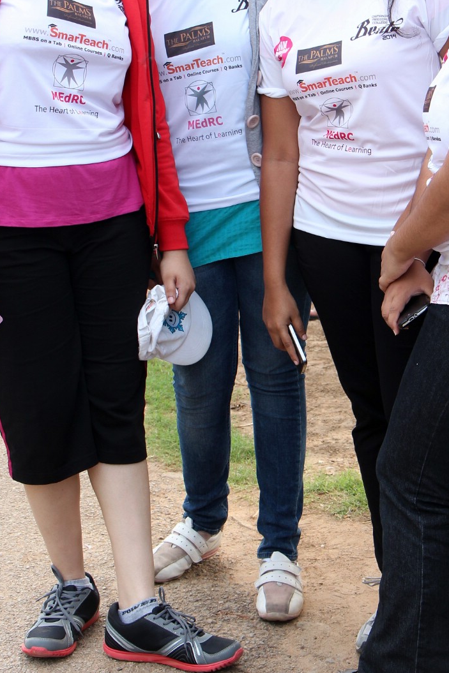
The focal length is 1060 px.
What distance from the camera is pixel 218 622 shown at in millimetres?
3178

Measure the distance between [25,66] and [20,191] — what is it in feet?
1.01

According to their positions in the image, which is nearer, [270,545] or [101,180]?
[101,180]

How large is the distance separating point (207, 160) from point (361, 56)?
2.09 ft

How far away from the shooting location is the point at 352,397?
288cm

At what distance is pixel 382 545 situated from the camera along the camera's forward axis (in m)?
2.60

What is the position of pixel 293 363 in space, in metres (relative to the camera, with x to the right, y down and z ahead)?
(0.20, 0.08, 3.08)

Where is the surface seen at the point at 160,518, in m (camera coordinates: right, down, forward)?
(-0.23, 0.65, 3.88)

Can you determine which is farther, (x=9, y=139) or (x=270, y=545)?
(x=270, y=545)

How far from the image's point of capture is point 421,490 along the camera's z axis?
226 cm

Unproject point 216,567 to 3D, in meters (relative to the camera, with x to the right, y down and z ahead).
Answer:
(-0.03, 0.75, 3.50)

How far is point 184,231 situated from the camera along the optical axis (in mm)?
3016

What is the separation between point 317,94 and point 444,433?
0.97 m

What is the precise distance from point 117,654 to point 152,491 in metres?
1.19

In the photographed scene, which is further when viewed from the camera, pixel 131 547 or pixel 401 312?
pixel 131 547

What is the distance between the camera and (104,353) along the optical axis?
9.40ft

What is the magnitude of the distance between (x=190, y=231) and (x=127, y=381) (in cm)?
48

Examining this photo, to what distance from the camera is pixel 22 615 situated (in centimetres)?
327

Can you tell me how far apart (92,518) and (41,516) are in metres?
0.92

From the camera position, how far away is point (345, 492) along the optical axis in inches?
157

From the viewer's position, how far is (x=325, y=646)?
301 cm
